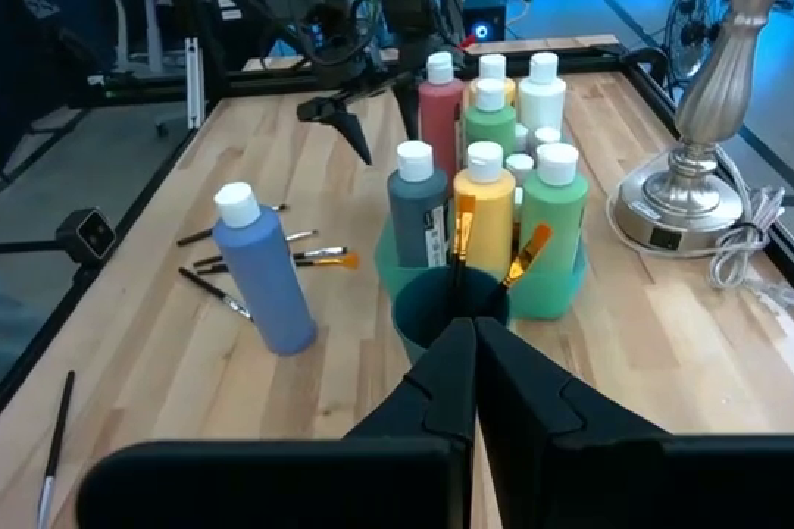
Operator: how wide the blue bottle at 249,229 is? Measure in inches.
Robot: 1.8
Operator: Estimate depth: the yellow bottle at 484,181. Measure in inches.
Robot: 14.3
Operator: how far is the green bottle at 555,184 from the yellow bottle at 484,181 in real life
Measure in inches.
Robot: 2.1
Operator: Could you estimate how far the green bottle at 555,184 is from the camera? Measure in inches.
Robot: 14.0
